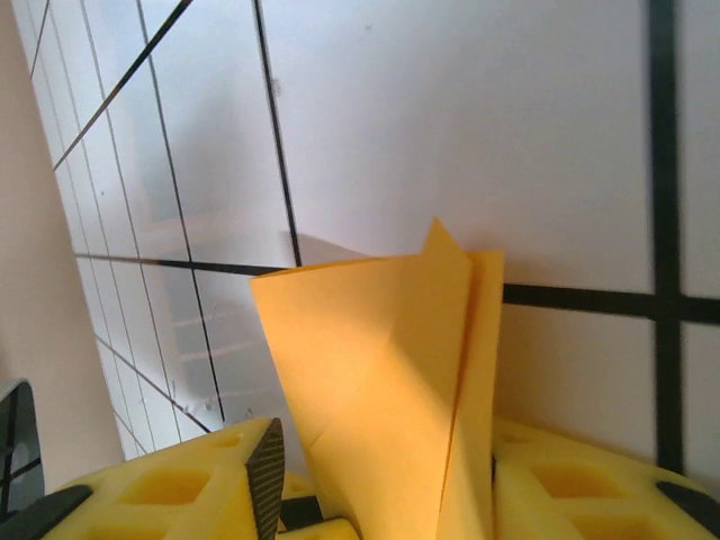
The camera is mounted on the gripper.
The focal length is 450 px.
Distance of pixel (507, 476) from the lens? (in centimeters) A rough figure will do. Roughly 7 cm from the viewpoint.
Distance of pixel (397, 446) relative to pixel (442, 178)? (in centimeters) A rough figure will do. I get 7 cm.
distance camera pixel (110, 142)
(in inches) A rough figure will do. Roughly 11 in.
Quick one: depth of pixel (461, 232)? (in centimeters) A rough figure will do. That's 9 cm.
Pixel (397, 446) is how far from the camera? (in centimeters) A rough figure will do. Depth: 11 cm.
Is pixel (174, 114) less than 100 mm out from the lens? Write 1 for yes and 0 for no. 0
